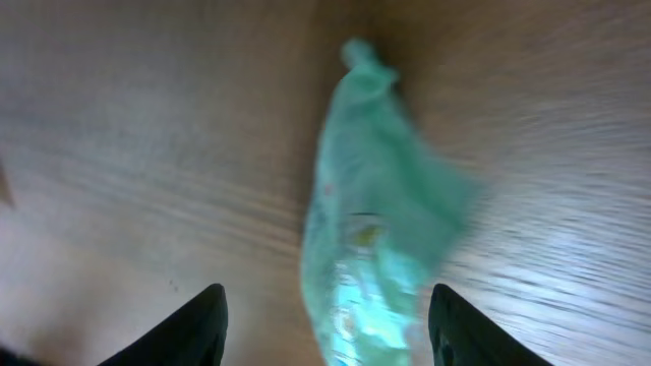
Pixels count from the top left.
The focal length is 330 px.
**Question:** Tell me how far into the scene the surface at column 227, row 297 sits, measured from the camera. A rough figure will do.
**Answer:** ~22 centimeters

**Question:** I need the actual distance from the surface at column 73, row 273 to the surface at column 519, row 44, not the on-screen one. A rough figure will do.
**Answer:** ~34 centimeters

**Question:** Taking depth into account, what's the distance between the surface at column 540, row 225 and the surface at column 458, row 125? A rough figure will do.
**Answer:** ~5 centimeters

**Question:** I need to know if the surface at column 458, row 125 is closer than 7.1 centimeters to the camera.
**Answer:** No

